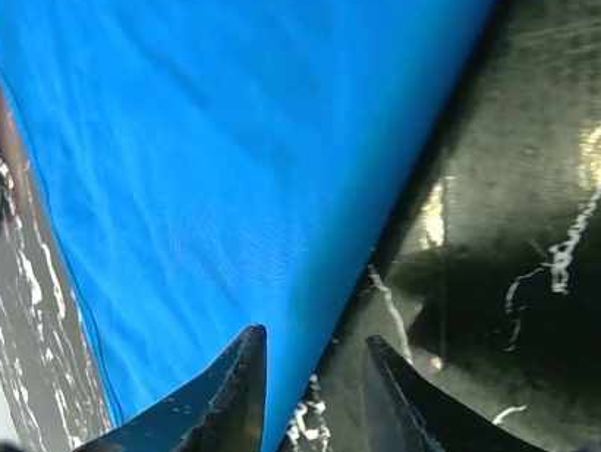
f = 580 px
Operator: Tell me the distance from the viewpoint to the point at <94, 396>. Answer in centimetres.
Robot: 38.0 centimetres
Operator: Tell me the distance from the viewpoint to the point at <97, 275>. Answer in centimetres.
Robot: 30.3 centimetres
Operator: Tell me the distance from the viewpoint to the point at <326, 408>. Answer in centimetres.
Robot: 18.3 centimetres
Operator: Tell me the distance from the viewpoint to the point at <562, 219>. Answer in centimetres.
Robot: 10.9 centimetres
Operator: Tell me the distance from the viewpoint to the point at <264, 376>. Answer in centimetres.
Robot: 13.8 centimetres
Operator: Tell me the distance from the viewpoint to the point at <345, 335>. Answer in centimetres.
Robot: 16.6 centimetres
